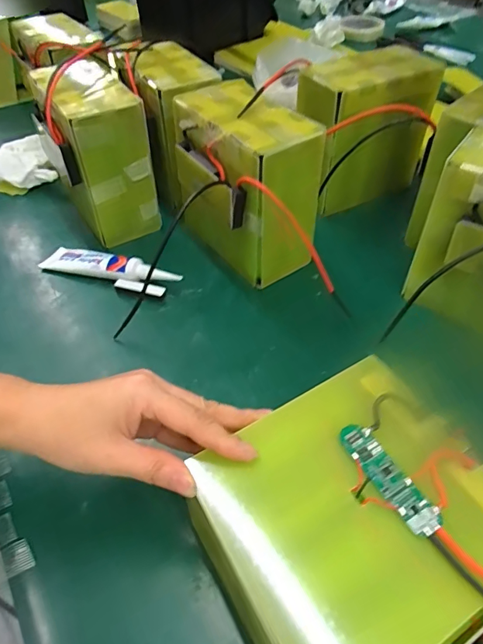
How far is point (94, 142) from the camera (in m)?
0.444
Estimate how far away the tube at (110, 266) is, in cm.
46.6
